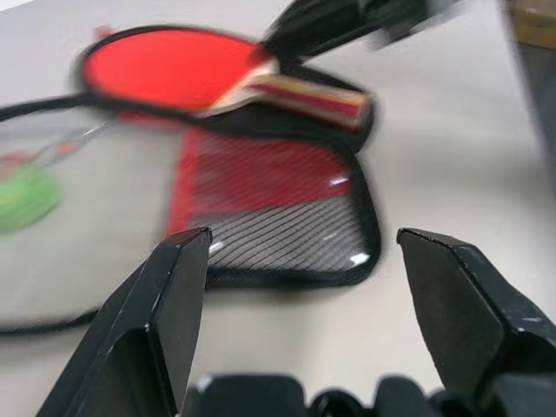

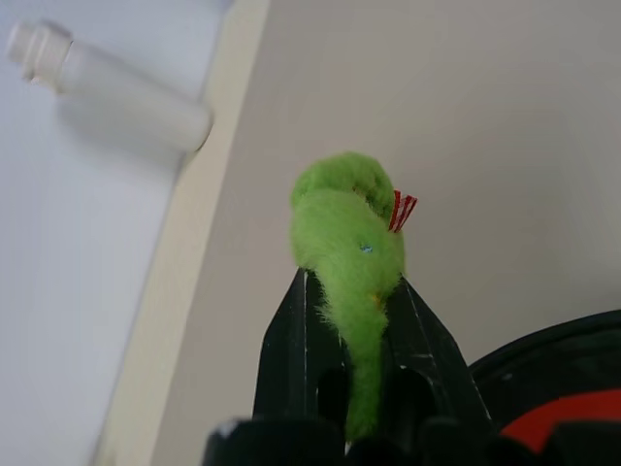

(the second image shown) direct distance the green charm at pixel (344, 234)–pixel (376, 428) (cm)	3.4
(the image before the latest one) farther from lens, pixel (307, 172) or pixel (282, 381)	pixel (307, 172)
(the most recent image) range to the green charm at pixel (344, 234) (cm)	7.2
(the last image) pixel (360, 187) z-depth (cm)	9.4
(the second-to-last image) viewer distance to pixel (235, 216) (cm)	20.1
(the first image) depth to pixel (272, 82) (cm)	28.2
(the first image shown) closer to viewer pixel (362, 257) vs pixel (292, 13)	pixel (362, 257)
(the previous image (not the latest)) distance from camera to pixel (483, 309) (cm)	6.5
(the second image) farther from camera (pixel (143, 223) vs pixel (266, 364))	pixel (143, 223)
